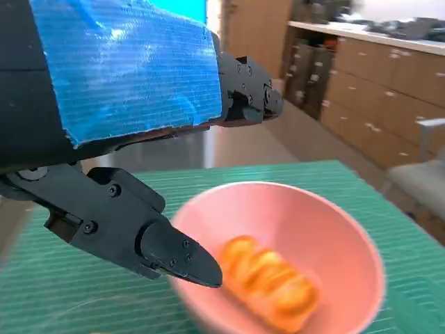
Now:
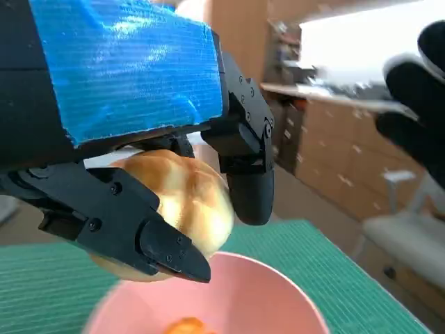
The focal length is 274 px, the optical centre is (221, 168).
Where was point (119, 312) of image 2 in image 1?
[190, 227]
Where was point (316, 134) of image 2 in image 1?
[346, 78]
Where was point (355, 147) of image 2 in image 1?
[388, 92]
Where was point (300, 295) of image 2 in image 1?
[347, 220]
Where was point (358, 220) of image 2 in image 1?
[383, 169]
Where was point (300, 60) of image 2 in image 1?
out of view
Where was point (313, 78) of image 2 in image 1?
[348, 13]
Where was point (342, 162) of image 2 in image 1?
[372, 108]
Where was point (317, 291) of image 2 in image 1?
hidden
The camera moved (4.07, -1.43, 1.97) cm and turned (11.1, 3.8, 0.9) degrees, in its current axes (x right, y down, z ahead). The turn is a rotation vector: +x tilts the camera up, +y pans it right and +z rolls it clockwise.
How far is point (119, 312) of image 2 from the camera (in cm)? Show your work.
Same point in image 1: (190, 227)
Lens distortion: small
With the camera's turn undone = (190, 227) rotated by (-11.1, -3.8, -0.9) degrees = (170, 287)
Disparity in x = 170 - 119 = 51 px
Pixels from centre = 170 - 221 = -51 px
Depth = (focal length × move right - pixels from centre × move ahead) / disparity = (274 × 4.07 - (-51) × 1.97) / 51 = (1115.18 - (-100.47)) / 51 = 1215.65 / 51 = 23.8 cm
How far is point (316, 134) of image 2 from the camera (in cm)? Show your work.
Same point in image 1: (346, 78)
Lens distortion: small
With the camera's turn undone = (346, 78) rotated by (-11.1, -3.8, -0.9) degrees = (319, 134)
Disparity in x = 319 - 316 = 3 px, too small to triangulate
Depth by eye ≈ 242.6 cm
